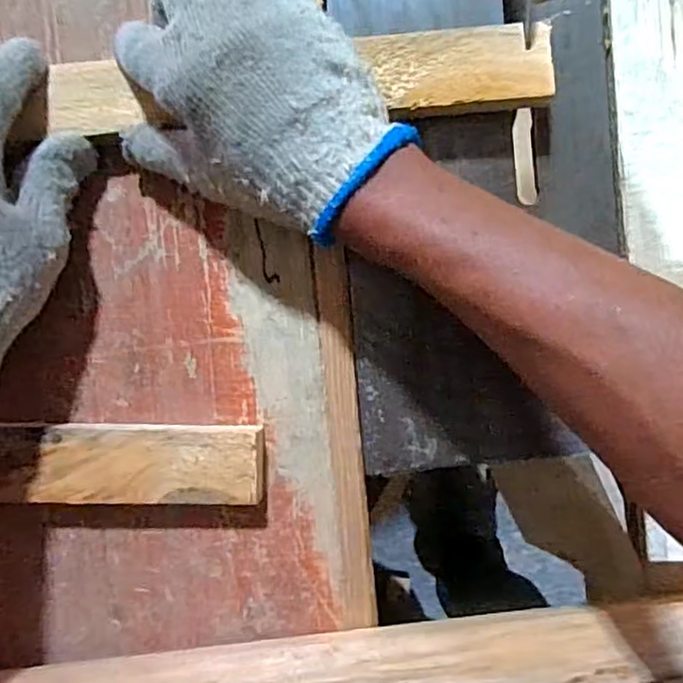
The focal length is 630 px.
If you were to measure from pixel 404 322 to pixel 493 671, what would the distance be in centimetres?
18.6

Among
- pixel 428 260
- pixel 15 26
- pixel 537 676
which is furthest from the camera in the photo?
pixel 15 26

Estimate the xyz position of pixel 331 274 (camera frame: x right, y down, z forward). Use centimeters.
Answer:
(-0.5, -3.6, 34.0)

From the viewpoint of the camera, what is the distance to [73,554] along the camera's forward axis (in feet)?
1.168

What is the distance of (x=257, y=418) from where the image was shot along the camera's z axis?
0.347 metres

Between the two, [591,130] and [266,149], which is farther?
[591,130]

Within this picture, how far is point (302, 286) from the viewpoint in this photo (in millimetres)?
342

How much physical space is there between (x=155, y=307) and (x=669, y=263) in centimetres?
28.1

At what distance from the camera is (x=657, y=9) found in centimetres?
33.1

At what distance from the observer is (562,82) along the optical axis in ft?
1.115

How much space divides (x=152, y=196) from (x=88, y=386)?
0.358ft

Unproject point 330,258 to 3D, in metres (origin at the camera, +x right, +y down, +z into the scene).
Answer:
(-0.006, -0.045, 0.339)

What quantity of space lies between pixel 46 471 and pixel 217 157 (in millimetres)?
185

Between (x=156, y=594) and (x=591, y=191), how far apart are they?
1.068 ft

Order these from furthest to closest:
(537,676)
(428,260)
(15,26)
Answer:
(15,26), (537,676), (428,260)

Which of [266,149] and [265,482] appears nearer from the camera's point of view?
[266,149]

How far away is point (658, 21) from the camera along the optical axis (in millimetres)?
331

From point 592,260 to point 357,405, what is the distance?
152mm

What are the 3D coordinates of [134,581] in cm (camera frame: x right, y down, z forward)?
(-11.2, 13.1, 35.6)

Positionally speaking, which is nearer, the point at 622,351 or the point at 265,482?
the point at 622,351

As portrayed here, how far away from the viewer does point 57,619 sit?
1.179 feet

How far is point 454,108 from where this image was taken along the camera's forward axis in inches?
12.64

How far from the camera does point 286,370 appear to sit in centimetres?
34.5
